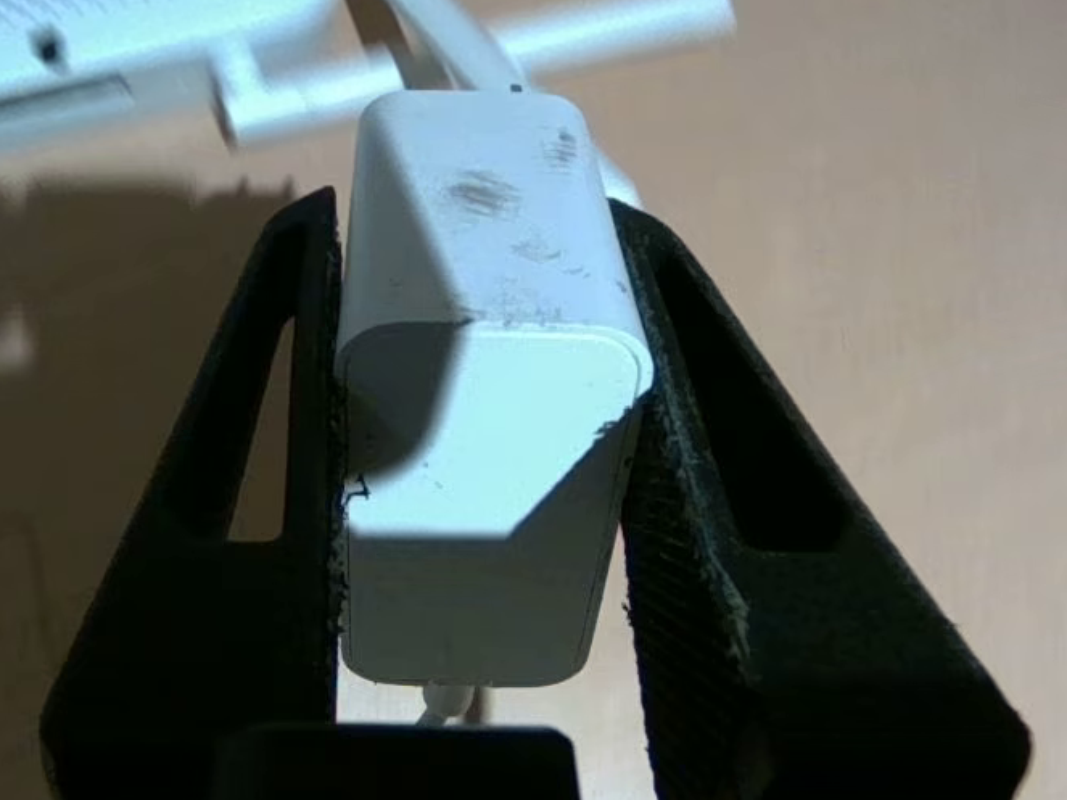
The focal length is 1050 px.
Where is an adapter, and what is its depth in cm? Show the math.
Position in the image: (482, 391)
Opposite edges: (343, 384), (650, 384)
Size in the image = 650 - 343 = 307 px
Physical size ≈ 2.8 cm
Distance = focal length × physical size / size in the image = 1050 × 2.8 / 307 = 9.6 cm
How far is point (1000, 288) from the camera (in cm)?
32.0
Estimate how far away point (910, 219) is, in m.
0.322
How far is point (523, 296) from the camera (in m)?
0.096
